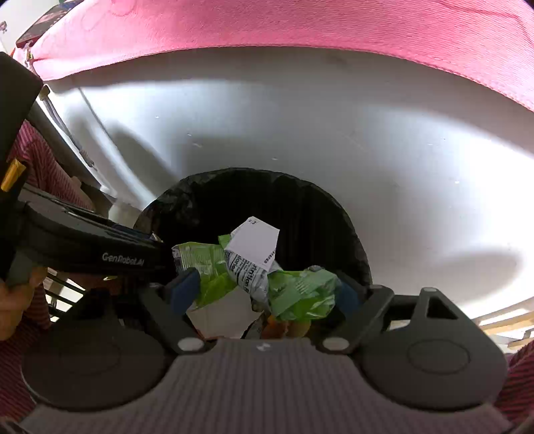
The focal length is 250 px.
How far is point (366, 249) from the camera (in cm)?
34.7
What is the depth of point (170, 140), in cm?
34.8
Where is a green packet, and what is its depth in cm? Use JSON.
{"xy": [299, 295], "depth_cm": 12.7}
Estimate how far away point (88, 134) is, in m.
0.463
